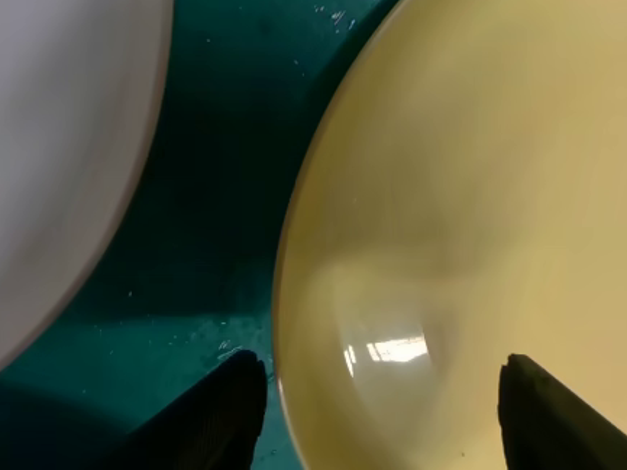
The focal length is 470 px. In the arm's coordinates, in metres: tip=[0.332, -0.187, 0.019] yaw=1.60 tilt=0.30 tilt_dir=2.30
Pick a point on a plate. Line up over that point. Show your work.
Plate: pixel (565, 204)
Going straight down, the gripper lands at: (362, 333)
Offset right in the image ≈ 0.051 m
Offset up in the image ≈ 0.030 m
Image right, in the arm's axes = (cos(yaw), sin(yaw)) = (cos(1.60), sin(1.60)) = (-0.029, 1.000)
Image up, in the arm's axes = (-sin(yaw), cos(yaw)) = (-1.000, -0.029)
Move = offset right * image right + offset up * image up = 0.051 * (-0.029, 1.000) + 0.030 * (-1.000, -0.029) = (-0.031, 0.050) m
Target = tip + move = (0.332, -0.187) + (-0.031, 0.050) = (0.301, -0.137) m
Distance to move = sqrt((-0.031)^2 + 0.050^2) = 0.059 m
Lined up already (within 0.02 m)? 0.059 >= 0.02, so no
